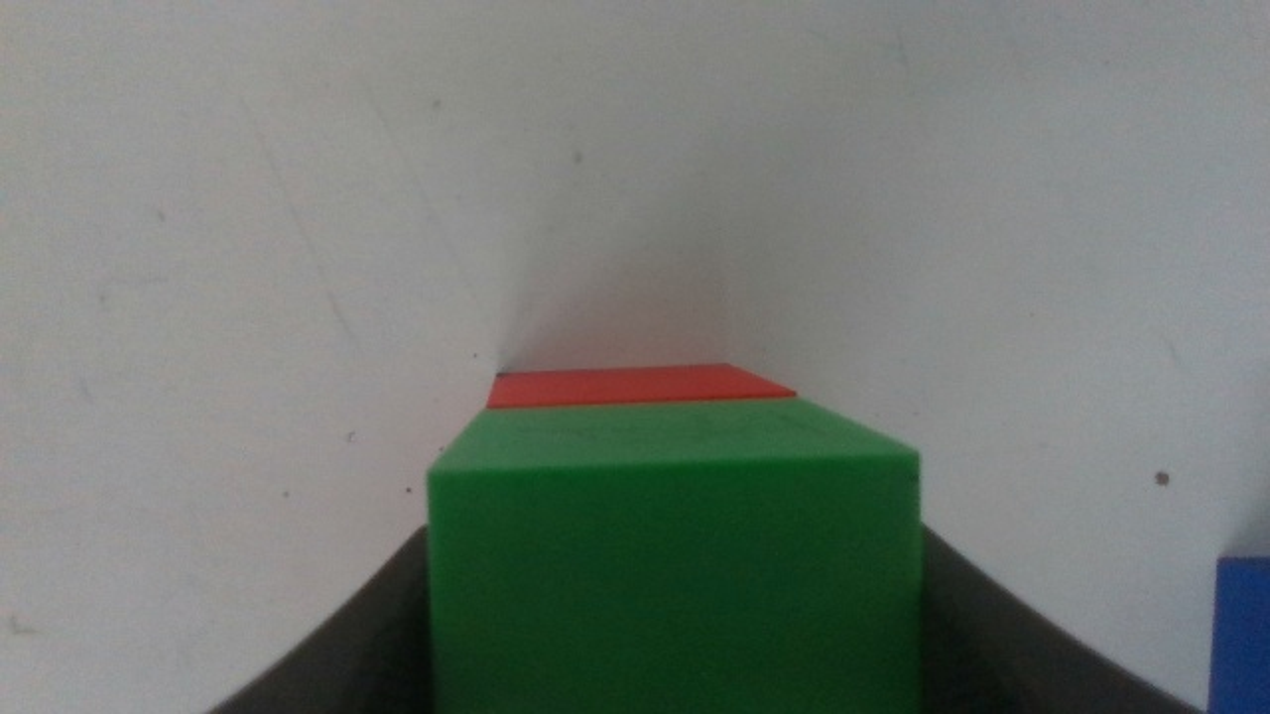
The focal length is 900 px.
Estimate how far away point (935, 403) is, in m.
0.203
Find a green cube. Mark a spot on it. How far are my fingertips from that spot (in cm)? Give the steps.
Where the fingertips would meet: at (664, 591), depth ≈ 11.9 cm
Green cube: at (675, 566), depth ≈ 9.4 cm
Forward = object depth − fingertip depth = 9.4 − 11.9 = -2.5 cm
Right of the fingertips ≈ 0.0 cm
Down from the fingertips ≈ -0.9 cm
Total distance = √(forward² + right² + down²) = √((-2.5)² + 0.0² + (-0.9)²) = 2.7 cm
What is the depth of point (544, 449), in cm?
10.8
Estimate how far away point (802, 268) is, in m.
0.200
